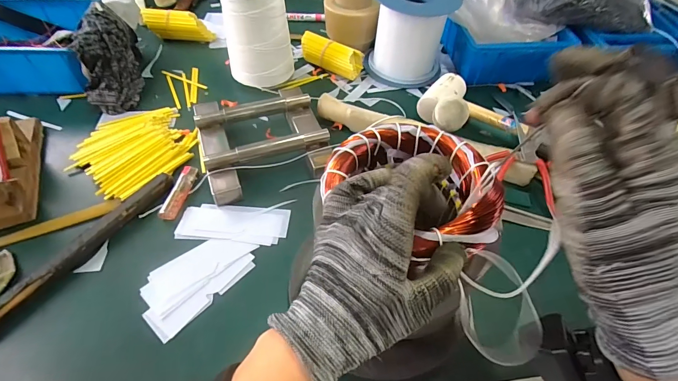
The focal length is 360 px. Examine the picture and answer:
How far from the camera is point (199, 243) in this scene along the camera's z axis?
1.424ft

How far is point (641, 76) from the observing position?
18.2 centimetres

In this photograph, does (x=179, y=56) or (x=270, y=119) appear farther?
(x=179, y=56)

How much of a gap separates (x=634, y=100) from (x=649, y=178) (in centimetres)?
3.7

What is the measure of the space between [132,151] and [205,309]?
27.4cm

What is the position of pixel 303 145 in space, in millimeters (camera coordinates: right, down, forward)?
(-50, -63, 502)

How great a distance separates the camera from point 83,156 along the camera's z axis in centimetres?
50.7

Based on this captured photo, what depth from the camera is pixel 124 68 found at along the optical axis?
1.986 feet

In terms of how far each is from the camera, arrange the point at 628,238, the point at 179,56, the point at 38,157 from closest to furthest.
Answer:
the point at 628,238
the point at 38,157
the point at 179,56

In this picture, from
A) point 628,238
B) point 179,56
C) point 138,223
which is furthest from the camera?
point 179,56

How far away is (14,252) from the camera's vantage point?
41.6 cm

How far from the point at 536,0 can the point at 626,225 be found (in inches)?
24.21

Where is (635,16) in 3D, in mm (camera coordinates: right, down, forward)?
(490, -287, 588)

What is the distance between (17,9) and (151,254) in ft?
1.89

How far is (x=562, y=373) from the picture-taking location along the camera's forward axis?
0.741ft

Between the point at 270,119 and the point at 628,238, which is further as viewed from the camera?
the point at 270,119

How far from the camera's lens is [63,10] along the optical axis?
2.271 feet

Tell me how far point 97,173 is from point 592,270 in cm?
55.1

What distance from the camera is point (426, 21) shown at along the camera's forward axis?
0.60 meters

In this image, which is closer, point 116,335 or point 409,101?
point 116,335

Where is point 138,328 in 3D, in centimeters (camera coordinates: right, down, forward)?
(-20.6, 14.2, 36.6)

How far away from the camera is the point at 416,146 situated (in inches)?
12.16
